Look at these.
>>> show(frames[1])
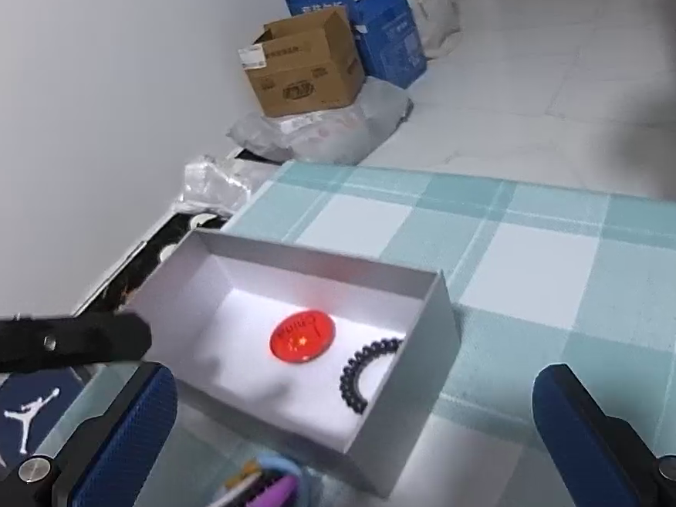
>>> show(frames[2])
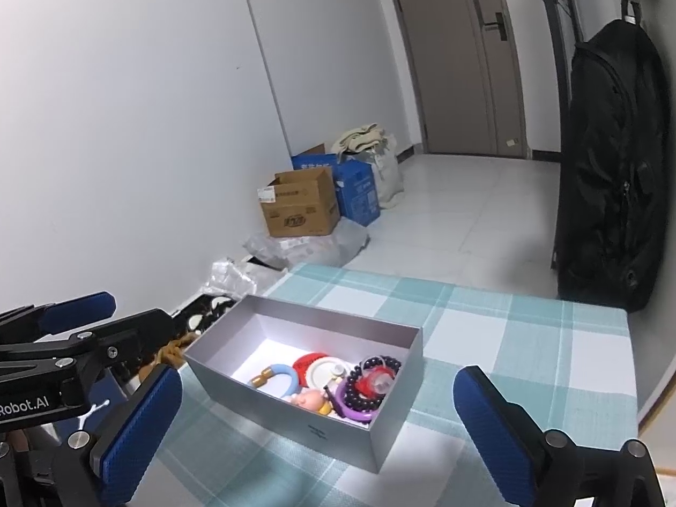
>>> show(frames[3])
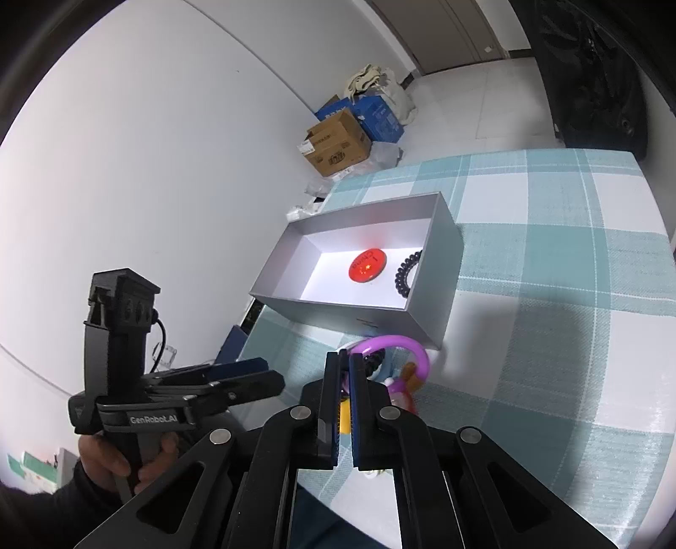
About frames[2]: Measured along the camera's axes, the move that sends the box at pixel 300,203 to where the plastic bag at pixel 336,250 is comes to 13.3 cm right, 17.1 cm down and 1.7 cm forward.
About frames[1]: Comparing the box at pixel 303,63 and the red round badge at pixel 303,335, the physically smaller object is the red round badge.
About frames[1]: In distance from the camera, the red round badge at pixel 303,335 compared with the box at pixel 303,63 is closer.
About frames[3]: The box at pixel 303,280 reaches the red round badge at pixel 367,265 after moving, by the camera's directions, 7.1 cm right, 1.3 cm up and 5.2 cm back.
